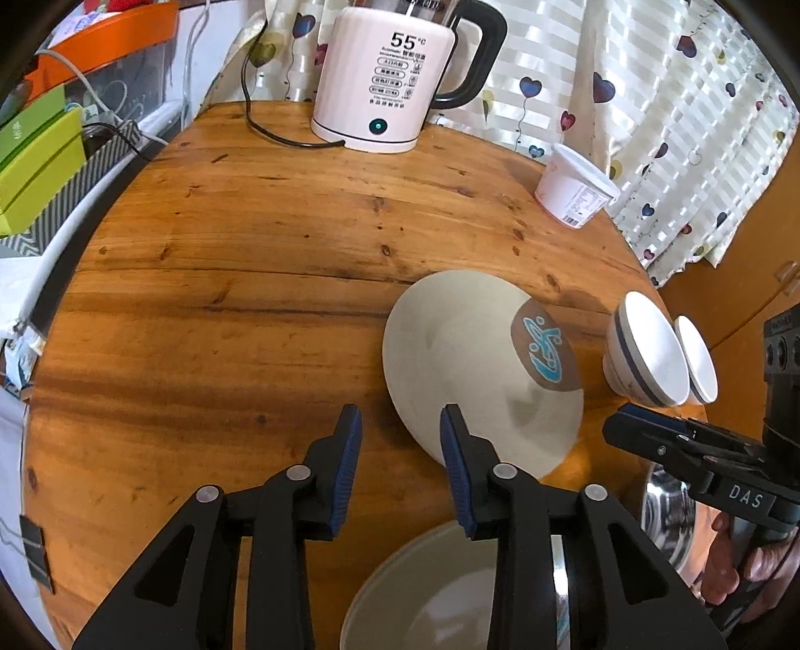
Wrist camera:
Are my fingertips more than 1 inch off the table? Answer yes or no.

Yes.

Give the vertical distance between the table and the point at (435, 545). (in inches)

1.0 inches.

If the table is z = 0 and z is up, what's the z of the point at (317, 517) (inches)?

3.1 inches.

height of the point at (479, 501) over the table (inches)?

3.6 inches.

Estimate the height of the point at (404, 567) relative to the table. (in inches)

0.9 inches.

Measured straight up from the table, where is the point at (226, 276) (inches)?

0.0 inches.

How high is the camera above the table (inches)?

6.4 inches.

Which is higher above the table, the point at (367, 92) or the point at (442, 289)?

The point at (367, 92).

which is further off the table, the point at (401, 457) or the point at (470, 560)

The point at (470, 560).

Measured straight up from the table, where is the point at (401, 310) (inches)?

0.7 inches.

